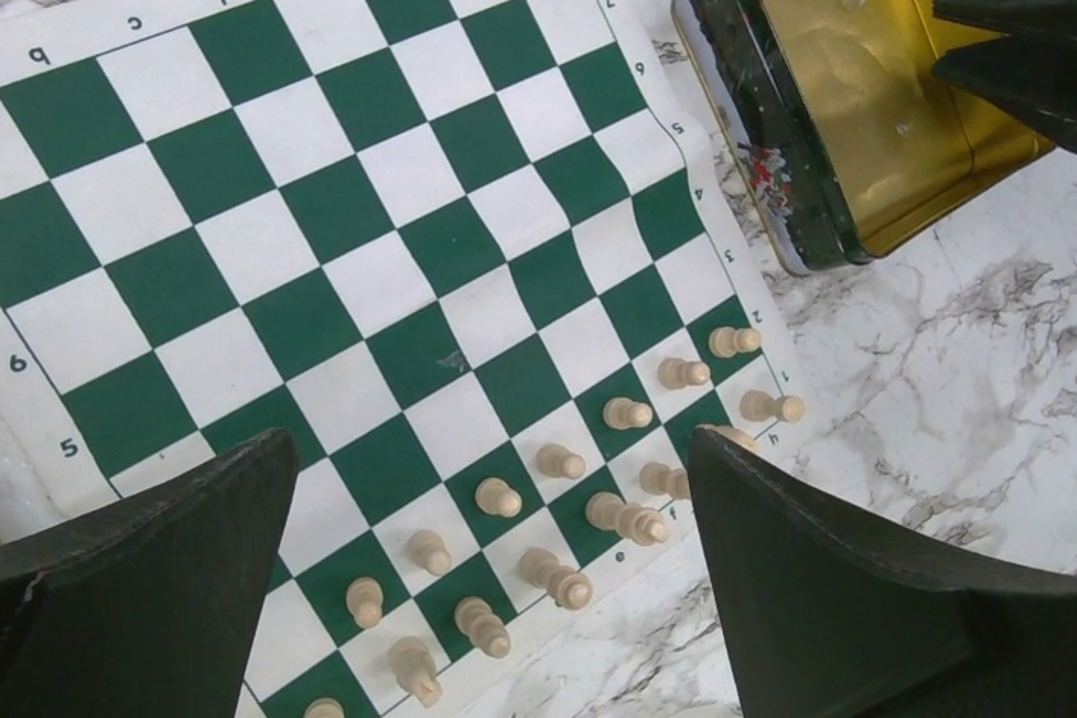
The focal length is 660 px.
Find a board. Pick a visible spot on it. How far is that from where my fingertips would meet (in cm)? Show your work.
Where the fingertips would meet: pixel (489, 444), depth: about 14.9 cm
Board: pixel (333, 215), depth: about 28.5 cm
Ahead = object depth - fingertip depth = 28.5 - 14.9 = 13.6 cm
Right of the fingertips: about -7.4 cm
Down from the fingertips: about -8.2 cm
Total distance = sqrt(ahead^2 + right^2 + down^2) = sqrt(13.6^2 + (-7.4)^2 + (-8.2)^2) = 17.5 cm
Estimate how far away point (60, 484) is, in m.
0.246
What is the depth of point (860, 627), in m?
0.076
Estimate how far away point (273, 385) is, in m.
0.273
